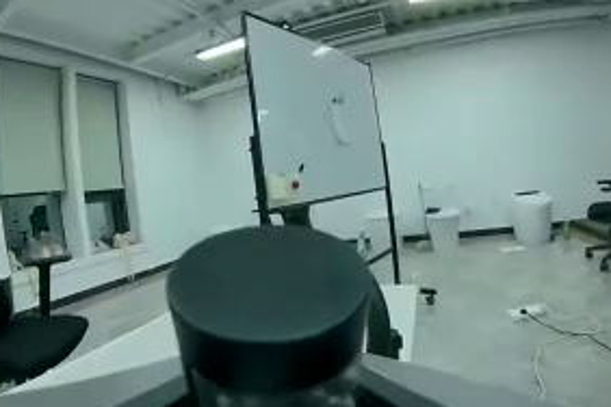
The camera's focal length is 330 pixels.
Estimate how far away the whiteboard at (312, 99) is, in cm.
175.8
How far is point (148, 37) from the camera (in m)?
3.519
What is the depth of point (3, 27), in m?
2.315
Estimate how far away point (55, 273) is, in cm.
292.3
